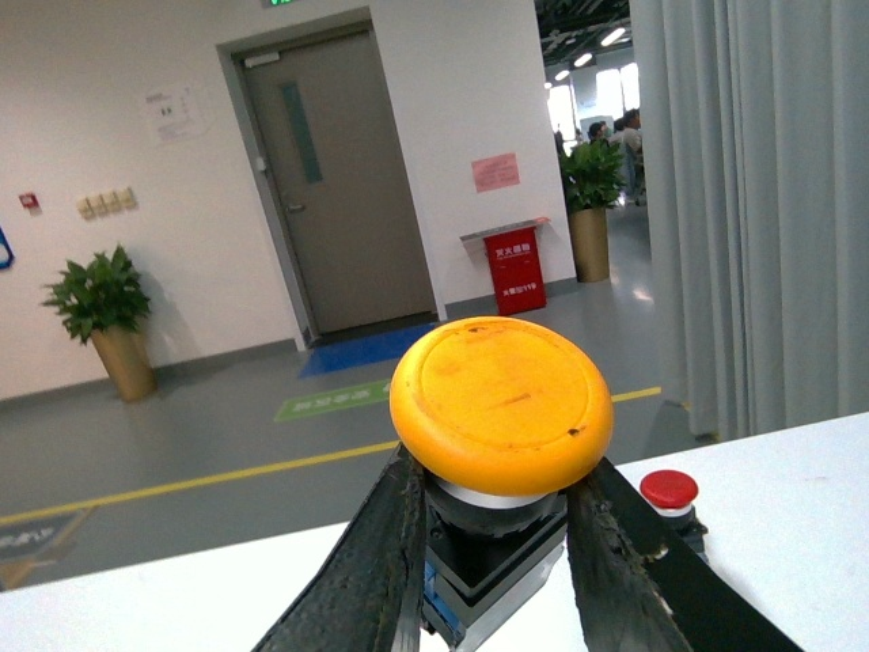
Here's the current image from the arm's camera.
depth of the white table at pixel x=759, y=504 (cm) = 45.2
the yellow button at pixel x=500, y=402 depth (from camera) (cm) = 8.4
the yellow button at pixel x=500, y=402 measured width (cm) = 3.6
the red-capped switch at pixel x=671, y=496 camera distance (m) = 0.370
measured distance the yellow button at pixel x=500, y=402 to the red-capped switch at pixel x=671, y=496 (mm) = 340
